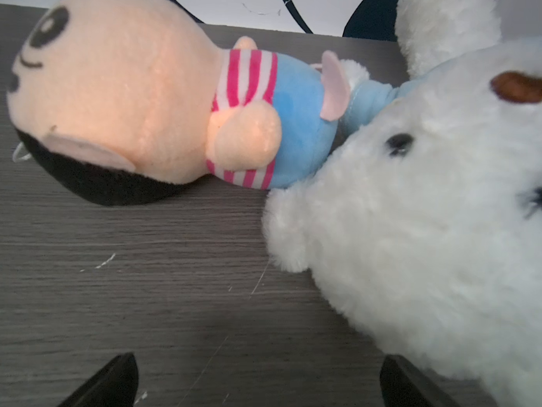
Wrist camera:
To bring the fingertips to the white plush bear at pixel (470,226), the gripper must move 0.07 m to the right, 0.05 m up and 0.02 m forward.
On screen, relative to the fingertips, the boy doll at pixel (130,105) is higher.
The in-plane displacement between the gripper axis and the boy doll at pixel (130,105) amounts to 0.05 m to the left and 0.08 m up.
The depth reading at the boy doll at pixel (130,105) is 0.10 m.
